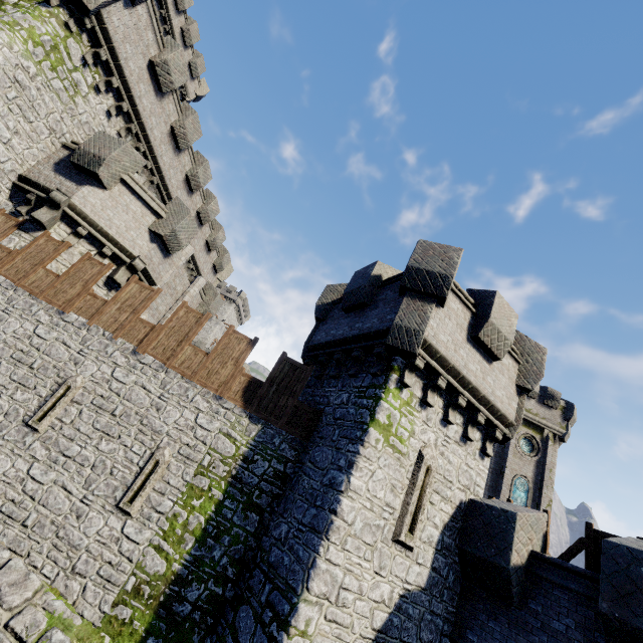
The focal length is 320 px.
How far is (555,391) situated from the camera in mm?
31547

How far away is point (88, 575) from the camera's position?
300 inches

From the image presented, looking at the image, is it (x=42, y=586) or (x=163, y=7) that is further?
(x=163, y=7)

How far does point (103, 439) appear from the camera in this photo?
8.96 meters

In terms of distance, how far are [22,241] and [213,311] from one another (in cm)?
1047

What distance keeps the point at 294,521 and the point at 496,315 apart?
321 inches

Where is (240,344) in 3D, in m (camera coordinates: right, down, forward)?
(-2.68, 0.75, 10.66)

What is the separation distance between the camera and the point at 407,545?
7.66 metres

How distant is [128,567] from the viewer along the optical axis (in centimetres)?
777

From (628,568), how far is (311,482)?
6415mm

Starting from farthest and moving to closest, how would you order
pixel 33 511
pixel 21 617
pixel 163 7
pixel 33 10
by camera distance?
pixel 163 7, pixel 33 10, pixel 33 511, pixel 21 617

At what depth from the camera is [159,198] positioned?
19.4m

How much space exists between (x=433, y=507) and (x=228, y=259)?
2579 cm

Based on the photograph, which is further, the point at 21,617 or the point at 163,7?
the point at 163,7

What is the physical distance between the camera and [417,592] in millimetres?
7715

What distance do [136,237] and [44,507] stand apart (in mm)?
10068

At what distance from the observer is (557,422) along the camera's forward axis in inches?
1206

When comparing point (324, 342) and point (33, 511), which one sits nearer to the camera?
point (33, 511)

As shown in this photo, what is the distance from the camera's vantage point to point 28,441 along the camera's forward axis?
874 cm

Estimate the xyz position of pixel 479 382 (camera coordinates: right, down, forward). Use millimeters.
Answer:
(4787, 1839, 9727)

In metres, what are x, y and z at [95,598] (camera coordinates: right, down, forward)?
(-5.23, 6.42, 7.46)

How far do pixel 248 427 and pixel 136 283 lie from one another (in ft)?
21.2

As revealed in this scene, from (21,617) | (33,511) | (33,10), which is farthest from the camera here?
(33,10)
